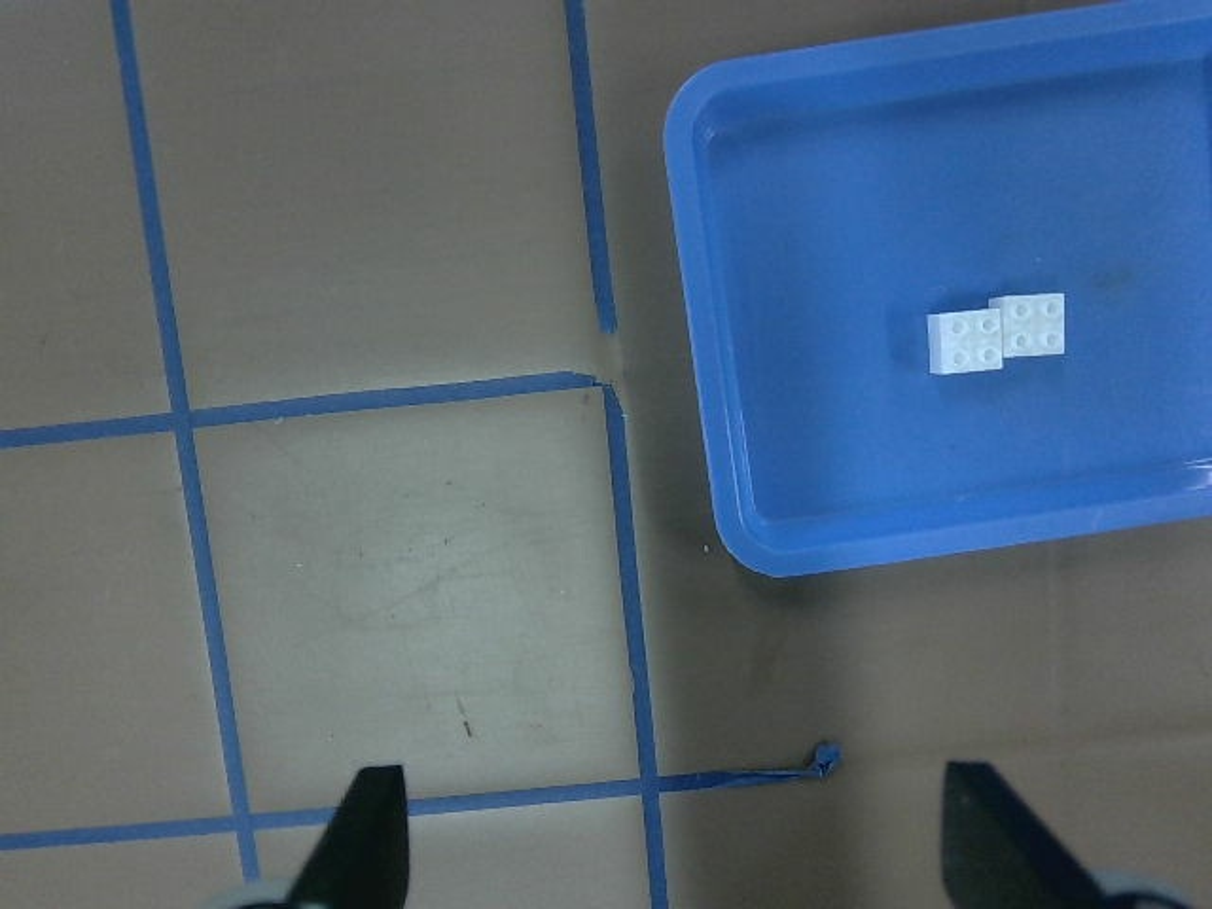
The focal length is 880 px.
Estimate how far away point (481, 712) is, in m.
0.509
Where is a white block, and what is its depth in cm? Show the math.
Location: (966, 339)
Opposite edges: (930, 344), (1000, 339)
Apparent span = √((1000 - 930)² + (344 - 339)²) = 70 px
Real span ≈ 3.5 cm
Depth = focal length × real span / apparent span = 880 × 3.5 / 70 = 44.0 cm
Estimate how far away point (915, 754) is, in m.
0.511
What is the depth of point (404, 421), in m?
0.489
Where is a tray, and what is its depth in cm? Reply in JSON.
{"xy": [864, 188], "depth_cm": 47.2}
